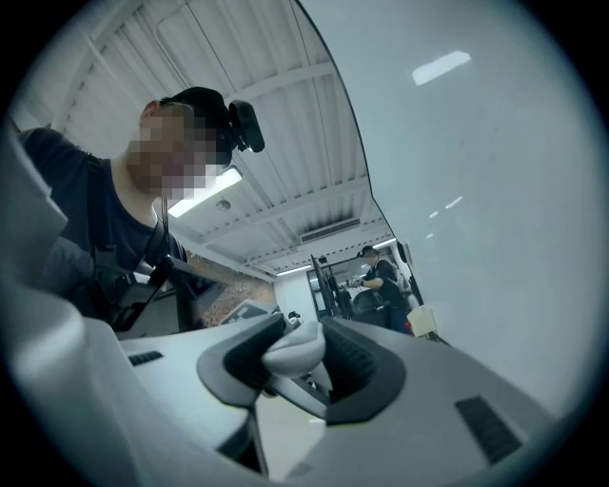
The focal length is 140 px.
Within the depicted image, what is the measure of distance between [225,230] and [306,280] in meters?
3.331

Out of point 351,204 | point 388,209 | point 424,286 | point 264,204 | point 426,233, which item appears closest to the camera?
point 426,233

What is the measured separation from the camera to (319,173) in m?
2.108

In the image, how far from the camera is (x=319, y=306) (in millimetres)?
4785

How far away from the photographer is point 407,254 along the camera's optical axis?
1.977 feet

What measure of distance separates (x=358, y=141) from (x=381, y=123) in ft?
6.014

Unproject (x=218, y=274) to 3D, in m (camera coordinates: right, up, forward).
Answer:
(-1.920, -0.769, 2.949)

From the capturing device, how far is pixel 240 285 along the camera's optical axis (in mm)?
3571

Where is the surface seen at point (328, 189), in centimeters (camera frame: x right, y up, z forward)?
(45.2, 88.9, 239.9)

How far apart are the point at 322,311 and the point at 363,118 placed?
5.249 meters

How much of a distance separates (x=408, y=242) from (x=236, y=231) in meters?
2.758

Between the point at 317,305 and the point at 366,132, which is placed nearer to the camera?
the point at 366,132

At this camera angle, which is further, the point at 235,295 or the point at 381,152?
the point at 235,295

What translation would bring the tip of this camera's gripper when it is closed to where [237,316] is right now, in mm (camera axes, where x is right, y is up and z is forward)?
(-90, -60, 82)

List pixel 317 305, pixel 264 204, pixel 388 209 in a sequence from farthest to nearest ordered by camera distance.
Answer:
pixel 317 305 → pixel 264 204 → pixel 388 209

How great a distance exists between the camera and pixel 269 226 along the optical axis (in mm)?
3041

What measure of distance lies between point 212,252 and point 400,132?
141.97 inches

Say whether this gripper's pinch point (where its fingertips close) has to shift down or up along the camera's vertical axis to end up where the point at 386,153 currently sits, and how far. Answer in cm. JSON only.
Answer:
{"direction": "up", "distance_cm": 33.8}

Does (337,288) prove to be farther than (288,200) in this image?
No

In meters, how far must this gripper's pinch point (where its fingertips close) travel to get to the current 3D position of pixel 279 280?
5.362

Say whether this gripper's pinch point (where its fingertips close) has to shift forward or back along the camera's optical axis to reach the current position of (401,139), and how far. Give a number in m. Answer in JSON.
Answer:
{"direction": "forward", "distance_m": 0.161}

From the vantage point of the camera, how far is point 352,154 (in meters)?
1.887

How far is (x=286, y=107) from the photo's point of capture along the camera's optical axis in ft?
3.934

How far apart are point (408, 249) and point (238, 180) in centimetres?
161.8

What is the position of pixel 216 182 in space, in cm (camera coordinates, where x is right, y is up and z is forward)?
(-93.4, 63.5, 135.5)

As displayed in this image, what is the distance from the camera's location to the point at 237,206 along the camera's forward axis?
2322 mm

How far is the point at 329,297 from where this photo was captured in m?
1.515
